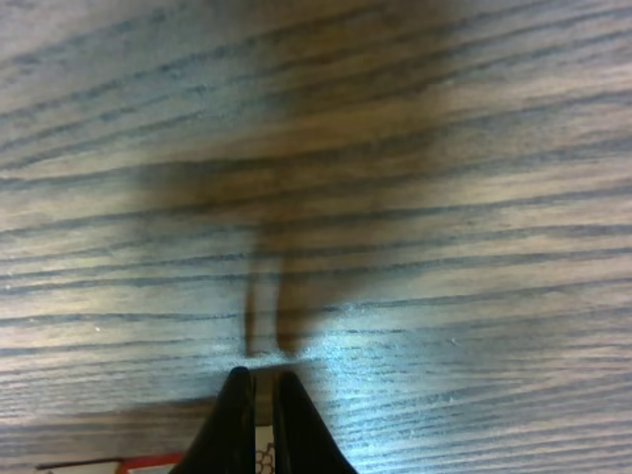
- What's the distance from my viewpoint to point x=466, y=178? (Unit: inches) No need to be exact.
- 3 inches.
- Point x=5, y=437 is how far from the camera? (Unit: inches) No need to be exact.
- 5 inches.
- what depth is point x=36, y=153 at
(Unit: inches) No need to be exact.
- 3 inches.
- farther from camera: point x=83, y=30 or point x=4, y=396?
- Point x=4, y=396.
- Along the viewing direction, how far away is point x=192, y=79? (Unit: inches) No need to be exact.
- 3 inches.
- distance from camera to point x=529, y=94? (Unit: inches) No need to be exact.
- 3 inches.
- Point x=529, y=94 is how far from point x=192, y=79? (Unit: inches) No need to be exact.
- 2 inches.
